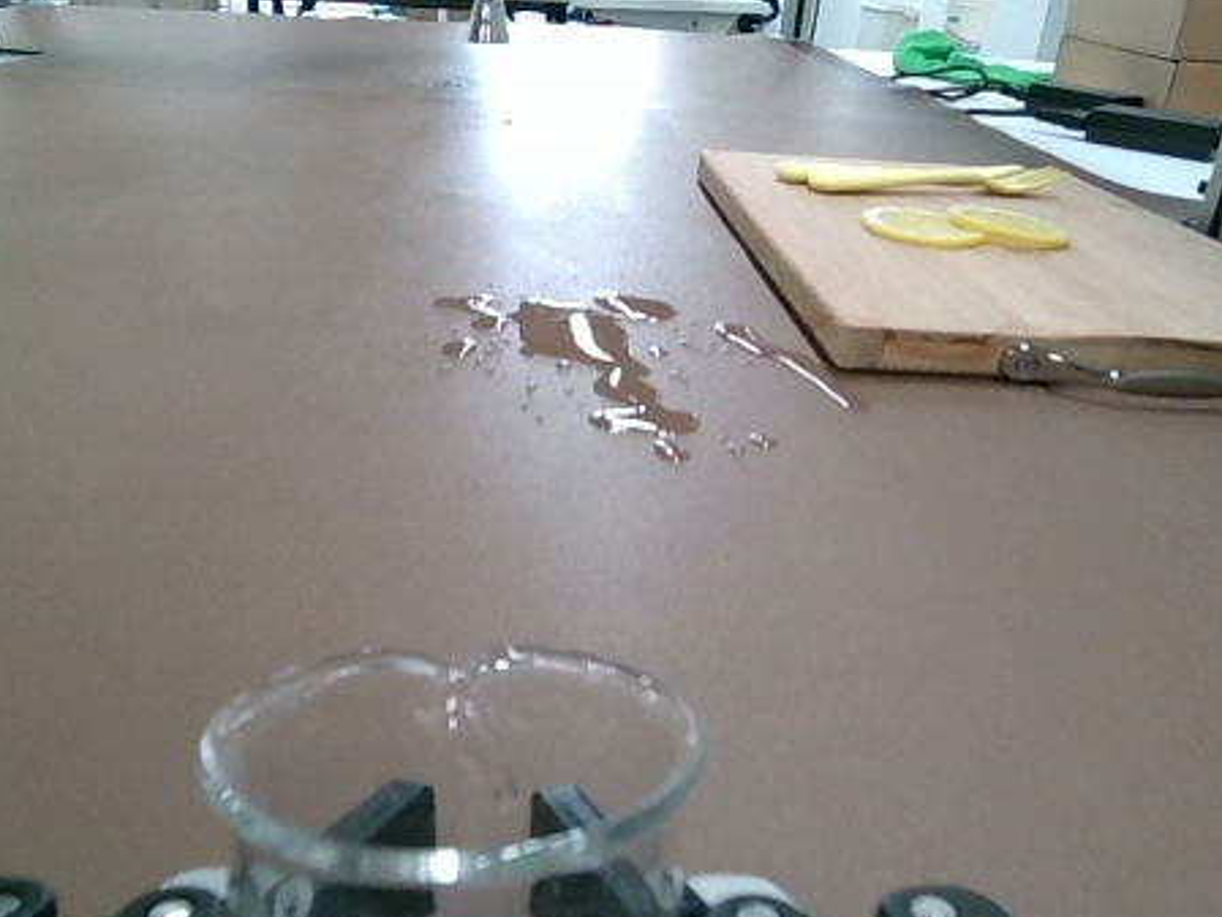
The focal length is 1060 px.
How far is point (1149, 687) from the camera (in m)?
0.227
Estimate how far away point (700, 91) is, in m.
1.051
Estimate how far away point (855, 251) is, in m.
0.465
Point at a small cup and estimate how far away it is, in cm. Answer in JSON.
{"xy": [455, 891], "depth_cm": 10.6}
